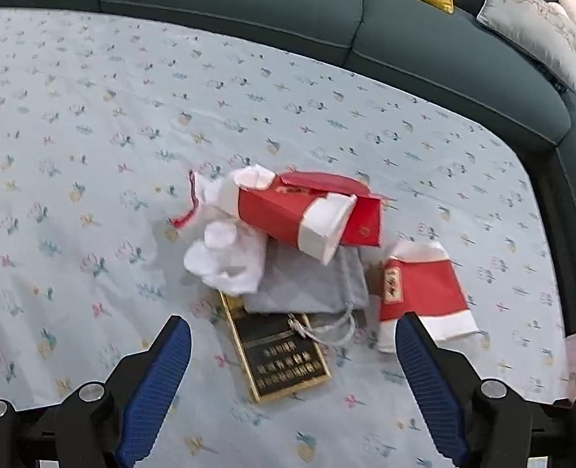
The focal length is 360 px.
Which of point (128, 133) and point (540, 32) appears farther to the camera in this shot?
point (540, 32)

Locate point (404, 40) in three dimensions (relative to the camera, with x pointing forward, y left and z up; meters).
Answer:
(0.761, -0.284, 0.469)

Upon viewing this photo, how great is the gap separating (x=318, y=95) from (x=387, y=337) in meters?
0.301

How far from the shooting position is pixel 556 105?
80.1 cm

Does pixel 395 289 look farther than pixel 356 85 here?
No

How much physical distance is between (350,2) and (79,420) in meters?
0.970

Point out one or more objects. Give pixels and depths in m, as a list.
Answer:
- grey pouch (308, 290): 0.262 m
- tipped red-and-white paper cup (425, 296): 0.262 m
- black gold-edged card (284, 358): 0.237 m
- pale blue flowered cloth (55, 169): 0.283 m

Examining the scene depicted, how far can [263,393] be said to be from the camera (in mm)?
221

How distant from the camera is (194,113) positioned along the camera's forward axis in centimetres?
35.9

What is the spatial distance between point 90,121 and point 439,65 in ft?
2.605

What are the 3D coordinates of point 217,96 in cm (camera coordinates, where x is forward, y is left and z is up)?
(38.1, 7.9, 15.3)

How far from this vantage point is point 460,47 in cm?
77.7

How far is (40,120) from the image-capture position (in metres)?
0.308

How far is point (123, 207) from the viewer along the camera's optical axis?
282 mm

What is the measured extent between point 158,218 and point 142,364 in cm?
21.2

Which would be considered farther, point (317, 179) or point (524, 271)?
point (524, 271)

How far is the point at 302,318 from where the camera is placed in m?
0.256

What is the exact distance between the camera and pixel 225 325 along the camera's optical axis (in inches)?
9.87
